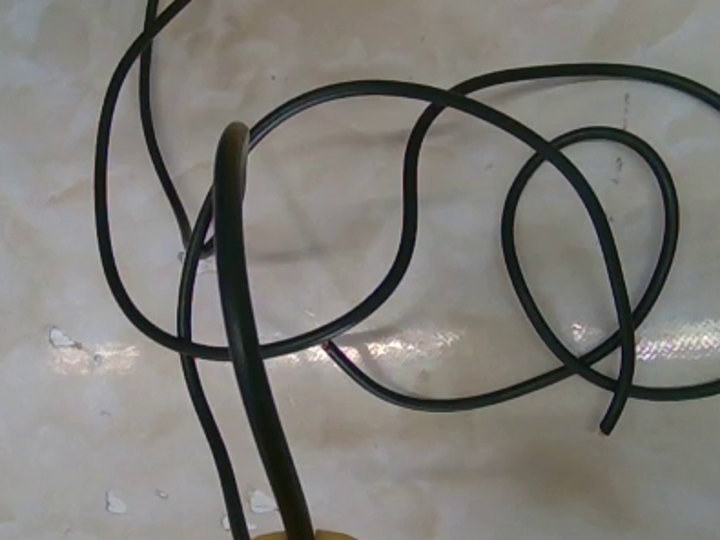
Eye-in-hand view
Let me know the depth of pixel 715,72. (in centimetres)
18.9

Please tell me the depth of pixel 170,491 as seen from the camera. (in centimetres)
20.9

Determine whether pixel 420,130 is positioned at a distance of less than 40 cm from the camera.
yes

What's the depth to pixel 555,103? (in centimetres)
19.6

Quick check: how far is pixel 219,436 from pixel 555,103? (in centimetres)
13.2

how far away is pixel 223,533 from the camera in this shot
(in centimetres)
20.5

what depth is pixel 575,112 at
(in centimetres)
19.5

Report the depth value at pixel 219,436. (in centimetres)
20.7

